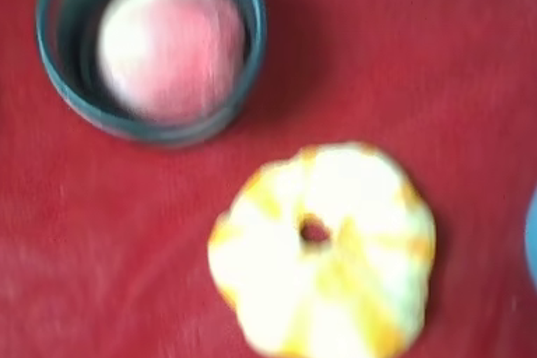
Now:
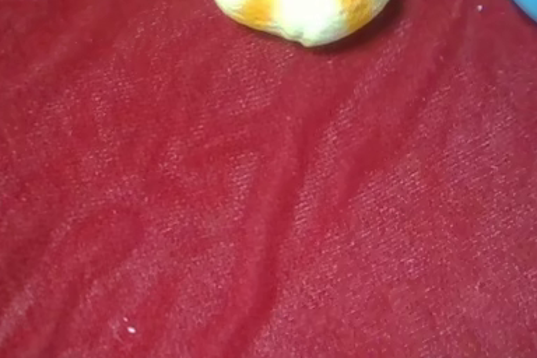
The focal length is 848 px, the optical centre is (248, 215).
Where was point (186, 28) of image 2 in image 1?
[217, 346]
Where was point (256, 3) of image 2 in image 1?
[287, 349]
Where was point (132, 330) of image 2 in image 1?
out of view
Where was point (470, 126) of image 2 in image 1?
out of view
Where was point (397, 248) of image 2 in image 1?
out of view
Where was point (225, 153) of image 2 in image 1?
out of view
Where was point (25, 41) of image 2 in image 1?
out of view
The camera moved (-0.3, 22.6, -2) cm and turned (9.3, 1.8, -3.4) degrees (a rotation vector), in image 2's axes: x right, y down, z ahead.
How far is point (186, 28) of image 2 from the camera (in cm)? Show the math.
Match in image 1: (217, 346)
Lens distortion: small
Without the rotation = (217, 346) rotated by (-9.3, -1.8, 3.4) degrees = (176, 489)
Parallax in y = 489 − 28 = 461 px
Pixels from centre = 489 − 215 = 274 px
Depth = (focal length × move down − pixels from centre × move ahead) / parallax = (848 × 22.6 − 274 × (-2)) / 461 = (19164.8 − (-548)) / 461 = 19712.8 / 461 = 42.8 cm
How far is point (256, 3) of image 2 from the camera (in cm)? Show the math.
Match in image 1: (287, 349)
Lens distortion: small
Without the rotation = (287, 349) rotated by (-9.3, -1.8, 3.4) degrees = (249, 496)
Parallax in y = 496 − 3 = 493 px
Pixels from centre = 496 − 215 = 281 px
Depth = (focal length × move down − pixels from centre × move ahead) / parallax = (848 × 22.6 − 281 × (-2)) / 493 = (19164.8 − (-562)) / 493 = 19726.8 / 493 = 40.0 cm
